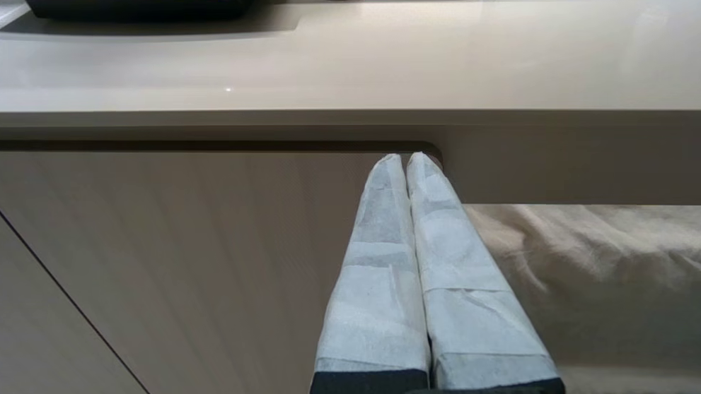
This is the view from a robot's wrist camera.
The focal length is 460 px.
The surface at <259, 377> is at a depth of 25.6 in.
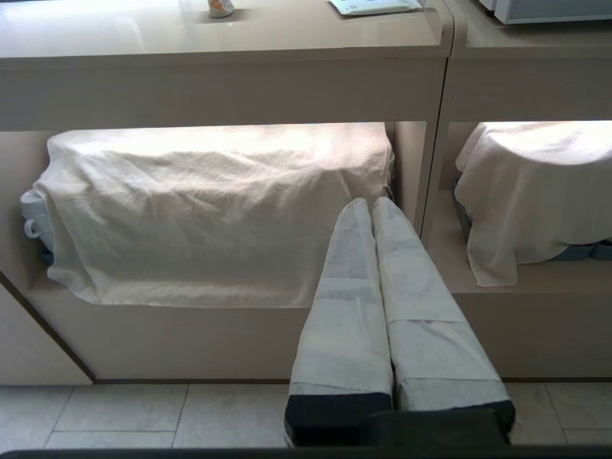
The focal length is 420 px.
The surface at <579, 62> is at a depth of 19.5 in.
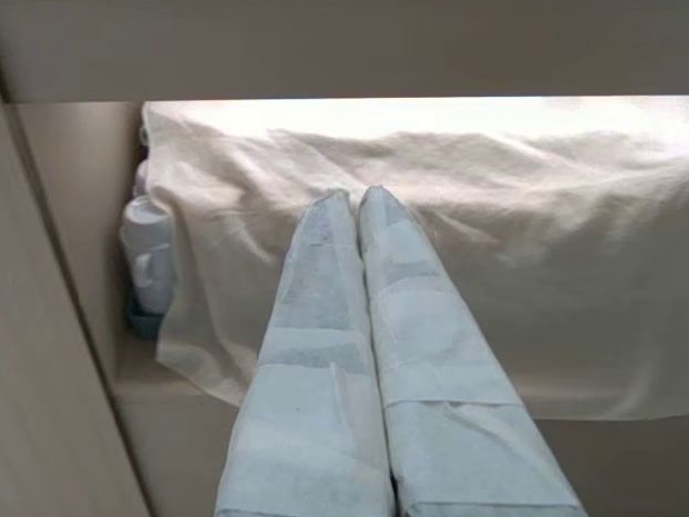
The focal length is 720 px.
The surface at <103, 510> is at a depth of 39.1 in.
